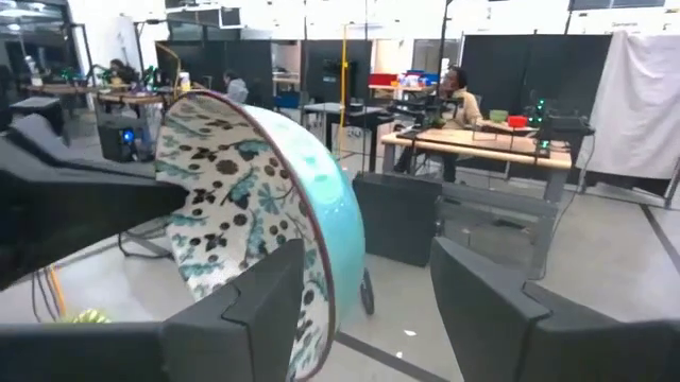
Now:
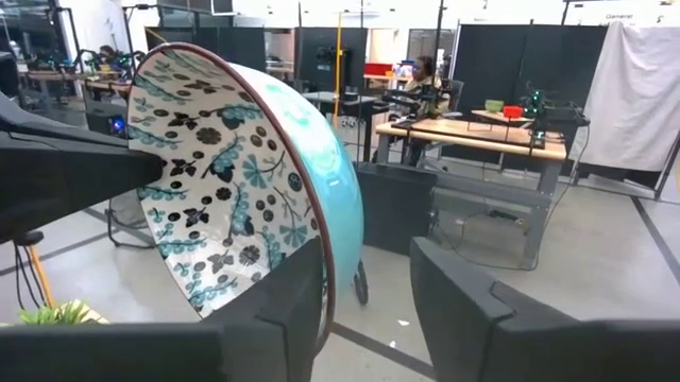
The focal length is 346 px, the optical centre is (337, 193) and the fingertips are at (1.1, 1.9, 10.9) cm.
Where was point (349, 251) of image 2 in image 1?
[352, 266]
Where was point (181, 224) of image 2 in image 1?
[201, 248]
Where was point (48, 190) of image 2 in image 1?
[86, 218]
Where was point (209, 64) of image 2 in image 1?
[228, 108]
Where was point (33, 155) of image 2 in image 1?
[75, 187]
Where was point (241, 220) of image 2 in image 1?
[256, 244]
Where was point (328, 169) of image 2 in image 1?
[331, 198]
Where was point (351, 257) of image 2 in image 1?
[353, 272]
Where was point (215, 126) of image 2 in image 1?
[232, 158]
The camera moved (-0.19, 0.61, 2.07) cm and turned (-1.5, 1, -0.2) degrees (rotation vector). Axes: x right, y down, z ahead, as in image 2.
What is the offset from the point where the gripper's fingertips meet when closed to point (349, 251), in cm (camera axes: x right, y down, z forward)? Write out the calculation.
In image 1: (352, 266)
Lens distortion: small
With the camera's turn undone = (352, 266) rotated by (1.5, -1, 0.2) degrees = (346, 257)
Parallax in y = 257 - 251 = 6 px, too small to triangulate
Depth by eye: about 11.1 cm
Right of the camera = (x - centre x) * depth / focal length = (349 - 337) * 11.1 / 346 = 0.4 cm
Down from the camera = (y - centre y) * depth / focal length = (251 - 193) * 11.1 / 346 = 1.9 cm
From the fingertips = (right, down, depth) - fingertips = (0.4, 1.9, 11.1) - (1.1, 1.9, 10.9) = (-0.7, 0.0, 0.2) cm
Between the fingers? yes
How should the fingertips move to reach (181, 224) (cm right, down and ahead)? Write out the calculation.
In image 1: (201, 248)
Lens distortion: small, but the parallax is too slight for a reliable depth
Depth by eye: about 17.7 cm
Right of the camera = (x - centre x) * depth / focal length = (181 - 337) * 17.7 / 346 = -8.0 cm
Down from the camera = (y - centre y) * depth / focal length = (224 - 193) * 17.7 / 346 = 1.6 cm
From the fingertips = (right, down, depth) - fingertips = (-8.0, 1.6, 17.7) - (1.1, 1.9, 10.9) = (-9.1, -0.3, 6.8) cm
Between the fingers? no
